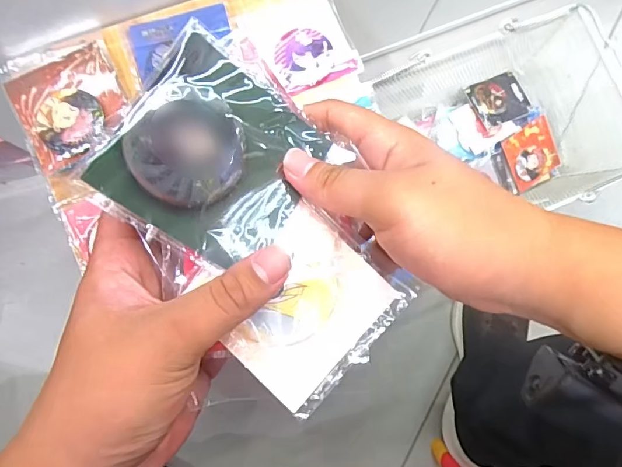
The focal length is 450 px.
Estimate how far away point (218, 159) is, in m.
0.216
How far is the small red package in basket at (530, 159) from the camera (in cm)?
70.8
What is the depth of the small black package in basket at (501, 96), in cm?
69.7
